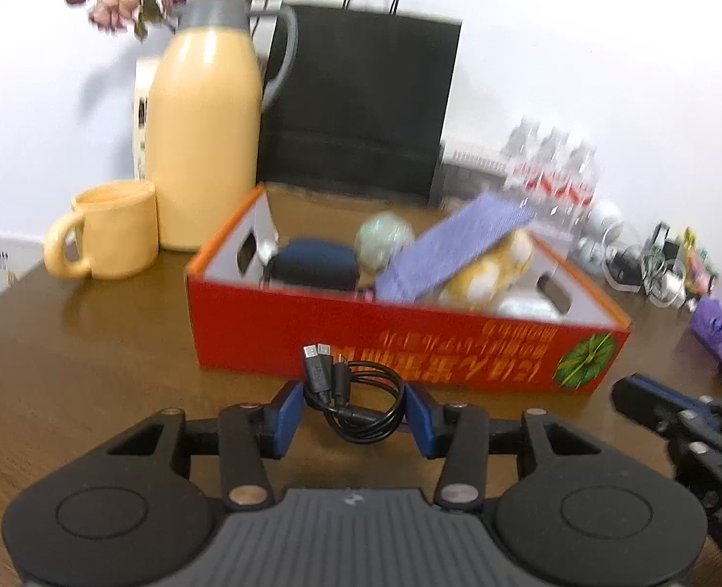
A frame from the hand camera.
Q: Please report the distance between the lens and the cloth at column 454, row 243.
A: Around 284 millimeters
Q: depth from camera for the pouch at column 316, row 265
A: Around 259 millimeters
Q: Distance from camera to the mug at column 111, row 234: does it exceed 600 millimeters? True or false?
A: False
